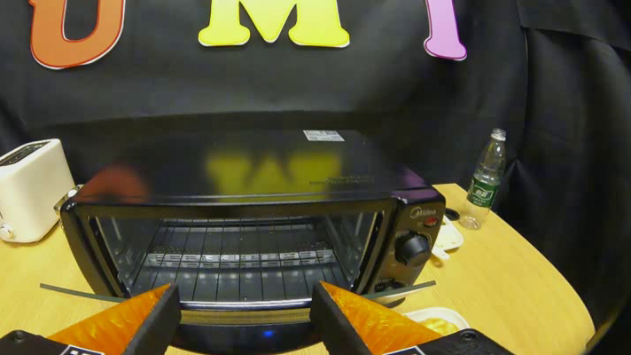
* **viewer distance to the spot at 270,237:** 366 mm
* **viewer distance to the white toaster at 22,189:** 257 mm
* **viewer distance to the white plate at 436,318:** 293 mm
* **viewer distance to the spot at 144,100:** 472 mm
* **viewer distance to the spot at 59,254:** 291 mm
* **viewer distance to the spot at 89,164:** 479 mm
